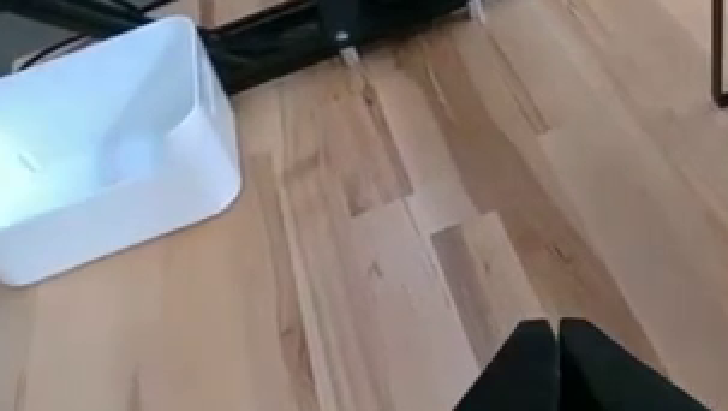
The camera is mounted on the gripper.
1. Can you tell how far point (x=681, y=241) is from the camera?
about 421 mm
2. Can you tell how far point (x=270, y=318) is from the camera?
about 486 mm
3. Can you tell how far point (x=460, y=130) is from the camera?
about 541 mm
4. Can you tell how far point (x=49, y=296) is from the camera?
about 564 mm
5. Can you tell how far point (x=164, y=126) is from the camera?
about 634 mm
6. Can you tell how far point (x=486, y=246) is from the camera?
about 467 mm
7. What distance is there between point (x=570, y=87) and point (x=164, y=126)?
about 313 mm
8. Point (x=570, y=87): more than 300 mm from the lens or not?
yes
